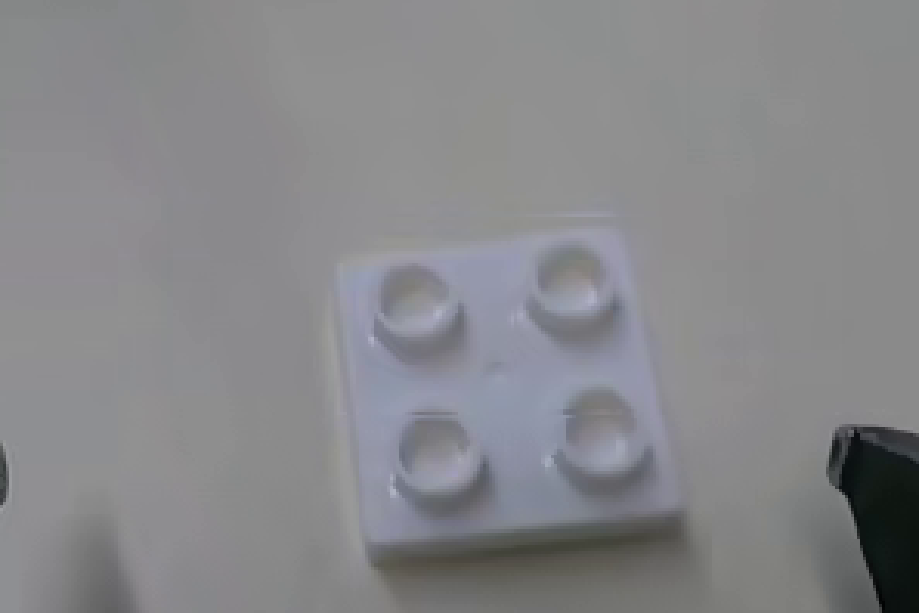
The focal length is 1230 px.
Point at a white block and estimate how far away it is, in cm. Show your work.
Location: (512, 397)
Opposite edges: (347, 417), (654, 374)
Span in pixels = √((654 - 347)² + (417 - 374)²) = 310 px
Physical span ≈ 3.1 cm
Distance = focal length × physical span / span in pixels = 1230 × 3.1 / 310 = 12.3 cm
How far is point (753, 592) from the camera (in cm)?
12.0
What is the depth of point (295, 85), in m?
0.146
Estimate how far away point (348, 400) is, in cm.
12.6
